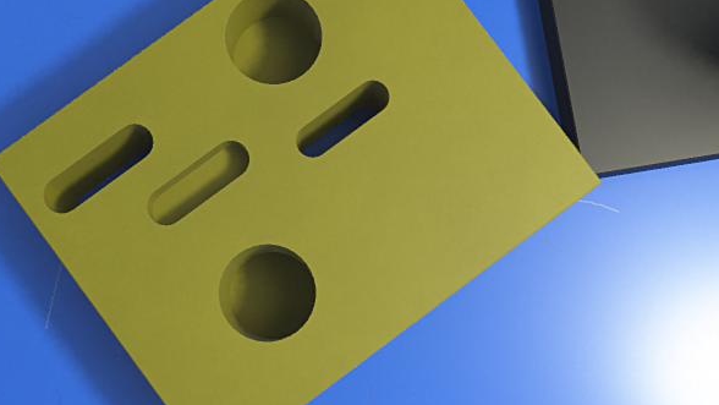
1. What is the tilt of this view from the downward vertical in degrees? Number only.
9
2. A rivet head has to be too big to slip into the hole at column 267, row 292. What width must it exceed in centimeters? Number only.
3.3
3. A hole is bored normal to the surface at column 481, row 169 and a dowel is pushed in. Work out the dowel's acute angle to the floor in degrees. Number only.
90
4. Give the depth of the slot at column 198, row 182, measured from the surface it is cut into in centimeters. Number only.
0.9
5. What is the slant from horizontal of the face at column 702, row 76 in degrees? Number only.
0
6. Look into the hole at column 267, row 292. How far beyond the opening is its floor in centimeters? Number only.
3.3
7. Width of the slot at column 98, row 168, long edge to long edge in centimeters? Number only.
1.3
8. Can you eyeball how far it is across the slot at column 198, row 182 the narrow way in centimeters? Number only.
1.3
